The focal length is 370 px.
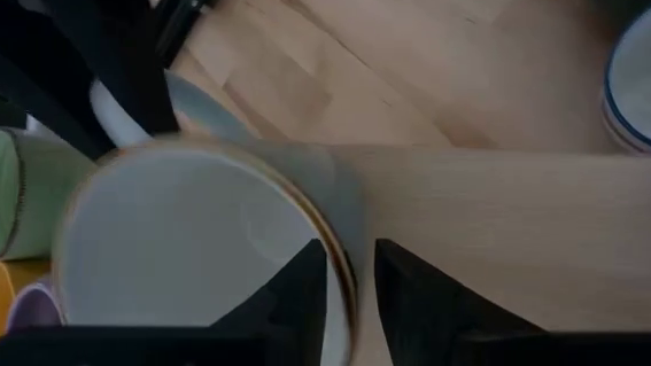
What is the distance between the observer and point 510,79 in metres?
0.31

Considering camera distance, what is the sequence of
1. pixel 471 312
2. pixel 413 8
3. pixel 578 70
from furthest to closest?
1. pixel 413 8
2. pixel 578 70
3. pixel 471 312

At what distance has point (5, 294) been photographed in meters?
0.25

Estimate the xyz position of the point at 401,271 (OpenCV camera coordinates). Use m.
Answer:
(0.017, 0.019, 0.082)

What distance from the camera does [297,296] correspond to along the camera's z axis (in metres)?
0.07

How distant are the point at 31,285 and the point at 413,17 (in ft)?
1.19

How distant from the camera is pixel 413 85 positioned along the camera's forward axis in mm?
354

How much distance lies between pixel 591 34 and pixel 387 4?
18.1 cm

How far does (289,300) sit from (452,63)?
32.3 centimetres

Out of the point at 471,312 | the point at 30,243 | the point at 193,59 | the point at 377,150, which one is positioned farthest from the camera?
the point at 193,59

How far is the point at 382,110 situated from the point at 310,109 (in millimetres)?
87

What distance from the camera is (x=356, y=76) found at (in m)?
0.39

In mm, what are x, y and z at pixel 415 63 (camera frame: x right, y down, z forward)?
(85, -113, 356)

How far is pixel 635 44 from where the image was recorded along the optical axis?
186 mm

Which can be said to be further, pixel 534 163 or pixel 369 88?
pixel 369 88

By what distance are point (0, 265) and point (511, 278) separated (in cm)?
30.8

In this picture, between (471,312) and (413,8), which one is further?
(413,8)

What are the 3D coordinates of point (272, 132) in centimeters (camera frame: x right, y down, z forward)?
(-6.2, -5.9, 43.9)

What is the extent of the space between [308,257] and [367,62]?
32.9 cm

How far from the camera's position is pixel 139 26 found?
11.7 centimetres

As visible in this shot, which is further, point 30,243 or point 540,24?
point 540,24

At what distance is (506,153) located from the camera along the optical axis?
0.569 feet

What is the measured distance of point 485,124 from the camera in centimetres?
31.7
